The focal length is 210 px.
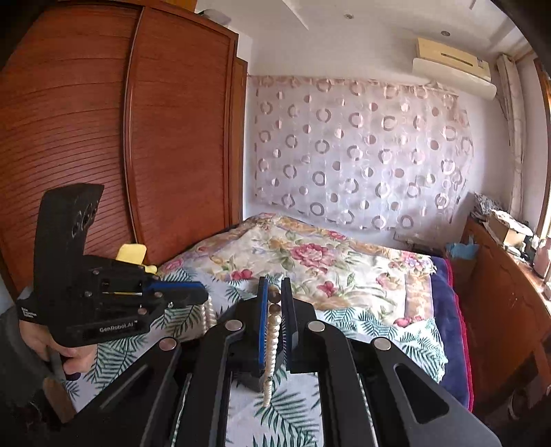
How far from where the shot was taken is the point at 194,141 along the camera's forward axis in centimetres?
105.2

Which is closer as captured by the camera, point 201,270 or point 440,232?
point 201,270

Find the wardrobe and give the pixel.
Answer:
[103, 120]

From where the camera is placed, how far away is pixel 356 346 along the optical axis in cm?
7.0

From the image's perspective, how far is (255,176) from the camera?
7.744 feet

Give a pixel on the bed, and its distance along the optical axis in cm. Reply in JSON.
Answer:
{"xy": [344, 275], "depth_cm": 102.7}

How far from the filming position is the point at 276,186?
2286 mm

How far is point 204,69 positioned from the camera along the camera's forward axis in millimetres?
897

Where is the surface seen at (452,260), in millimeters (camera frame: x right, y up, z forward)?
(1398, -222, 1222)

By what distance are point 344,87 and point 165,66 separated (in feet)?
5.230

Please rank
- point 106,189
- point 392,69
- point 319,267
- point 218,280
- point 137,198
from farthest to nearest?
point 392,69, point 319,267, point 137,198, point 106,189, point 218,280

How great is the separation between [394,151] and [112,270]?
6.751ft

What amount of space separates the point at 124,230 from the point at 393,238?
217.3 centimetres

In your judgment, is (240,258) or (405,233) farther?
(405,233)

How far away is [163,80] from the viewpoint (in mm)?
716

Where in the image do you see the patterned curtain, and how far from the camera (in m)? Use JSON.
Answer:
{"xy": [362, 148], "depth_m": 1.742}

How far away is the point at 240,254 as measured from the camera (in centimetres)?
110.5

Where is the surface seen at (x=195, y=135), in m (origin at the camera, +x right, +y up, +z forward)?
(-0.443, 0.536, 1.038)

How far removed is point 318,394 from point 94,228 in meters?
0.982

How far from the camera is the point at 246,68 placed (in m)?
1.844
